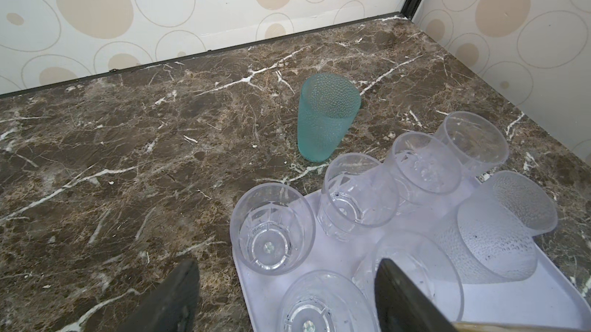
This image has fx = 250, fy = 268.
What offset, measured in the gripper's frame, separates the fingertips from the tray near (542, 300), in inches?
12.7 inches to the right; 8.7 inches down; 4.8 inches forward
